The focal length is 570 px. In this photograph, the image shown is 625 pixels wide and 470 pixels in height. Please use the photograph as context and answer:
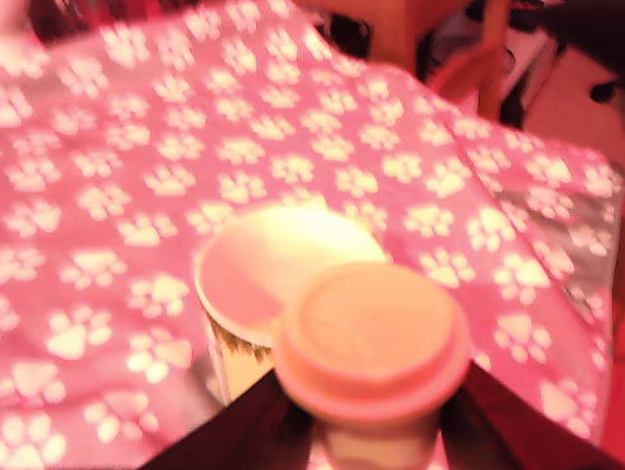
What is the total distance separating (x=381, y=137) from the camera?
1.537ft

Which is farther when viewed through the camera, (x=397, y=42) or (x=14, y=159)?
(x=397, y=42)

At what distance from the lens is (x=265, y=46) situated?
1.841 feet

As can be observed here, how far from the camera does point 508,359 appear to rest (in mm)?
305

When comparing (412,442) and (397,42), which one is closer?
(412,442)

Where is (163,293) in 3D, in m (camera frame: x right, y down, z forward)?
(-0.084, 0.033, 0.331)

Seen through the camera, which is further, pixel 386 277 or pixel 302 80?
pixel 302 80

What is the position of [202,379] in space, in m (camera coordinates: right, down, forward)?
(-0.054, 0.072, 0.289)

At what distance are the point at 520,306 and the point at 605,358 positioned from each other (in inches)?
2.05

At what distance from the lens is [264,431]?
0.09 meters

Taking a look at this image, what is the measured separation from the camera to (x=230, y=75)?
0.53 meters

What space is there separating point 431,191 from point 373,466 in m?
0.32

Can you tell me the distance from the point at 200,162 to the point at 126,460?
23.2 centimetres

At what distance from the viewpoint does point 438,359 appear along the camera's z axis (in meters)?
0.10

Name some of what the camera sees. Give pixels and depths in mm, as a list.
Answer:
- capsule (371, 346): 97 mm

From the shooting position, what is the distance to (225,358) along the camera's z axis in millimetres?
235

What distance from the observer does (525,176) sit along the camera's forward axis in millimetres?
440

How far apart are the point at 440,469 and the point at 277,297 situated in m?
0.11
